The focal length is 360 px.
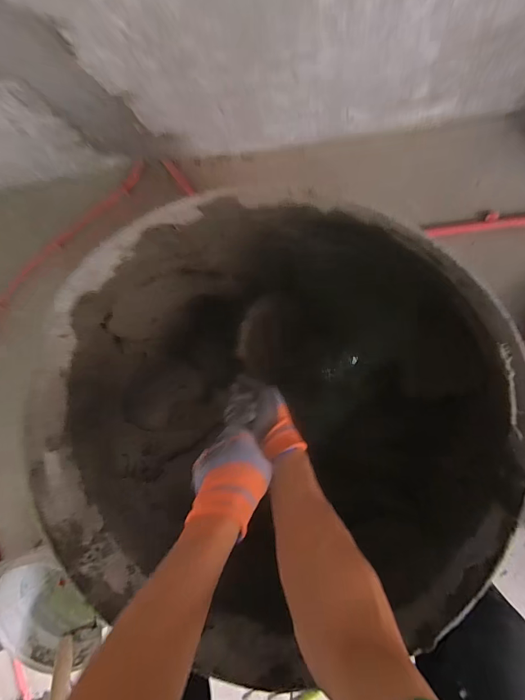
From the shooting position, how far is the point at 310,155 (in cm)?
76.3

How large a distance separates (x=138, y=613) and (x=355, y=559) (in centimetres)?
19.0

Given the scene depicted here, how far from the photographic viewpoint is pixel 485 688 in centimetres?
36.5

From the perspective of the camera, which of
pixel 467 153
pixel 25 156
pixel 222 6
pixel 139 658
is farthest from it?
pixel 25 156

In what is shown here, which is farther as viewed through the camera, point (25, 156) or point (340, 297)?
point (25, 156)

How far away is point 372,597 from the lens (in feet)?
0.978

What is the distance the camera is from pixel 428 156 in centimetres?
69.2

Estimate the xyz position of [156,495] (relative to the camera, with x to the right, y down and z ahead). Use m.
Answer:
(-0.173, 0.247, 0.630)

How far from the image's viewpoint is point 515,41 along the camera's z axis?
18.84 inches

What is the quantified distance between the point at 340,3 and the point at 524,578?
1099 millimetres

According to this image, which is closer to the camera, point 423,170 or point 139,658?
point 139,658

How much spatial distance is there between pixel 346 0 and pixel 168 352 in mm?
544

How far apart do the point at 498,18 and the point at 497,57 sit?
0.093 metres

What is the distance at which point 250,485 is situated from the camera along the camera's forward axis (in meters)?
0.391

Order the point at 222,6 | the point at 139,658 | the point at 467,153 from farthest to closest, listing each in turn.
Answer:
the point at 467,153 → the point at 222,6 → the point at 139,658

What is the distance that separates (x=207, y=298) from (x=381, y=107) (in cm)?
45.8

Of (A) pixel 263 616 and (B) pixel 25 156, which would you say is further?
(B) pixel 25 156

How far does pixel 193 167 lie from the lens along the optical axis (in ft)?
2.680

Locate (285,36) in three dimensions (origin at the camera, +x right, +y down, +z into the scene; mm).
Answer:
(33, -401, 463)

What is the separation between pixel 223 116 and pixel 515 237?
2.035 ft

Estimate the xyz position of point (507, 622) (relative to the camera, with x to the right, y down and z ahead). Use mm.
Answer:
(284, 313, 382)

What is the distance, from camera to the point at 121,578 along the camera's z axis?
1.683 feet

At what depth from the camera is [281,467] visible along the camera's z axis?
1.428 feet
